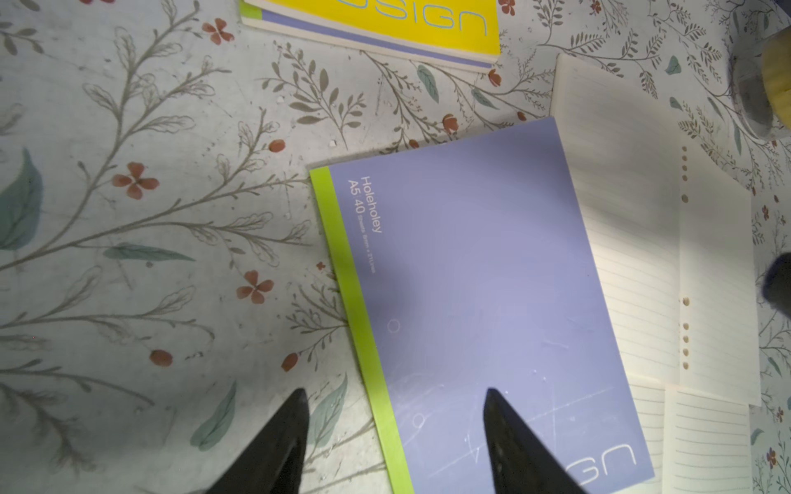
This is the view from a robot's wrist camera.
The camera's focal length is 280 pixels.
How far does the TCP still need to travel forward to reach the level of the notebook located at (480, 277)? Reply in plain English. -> About 3.0in.
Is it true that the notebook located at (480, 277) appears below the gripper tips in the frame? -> No.
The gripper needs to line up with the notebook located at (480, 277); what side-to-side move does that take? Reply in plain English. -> It comes to 2.0in right.
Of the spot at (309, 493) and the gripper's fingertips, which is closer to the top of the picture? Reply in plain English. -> The gripper's fingertips are closer to the top edge than the spot at (309, 493).
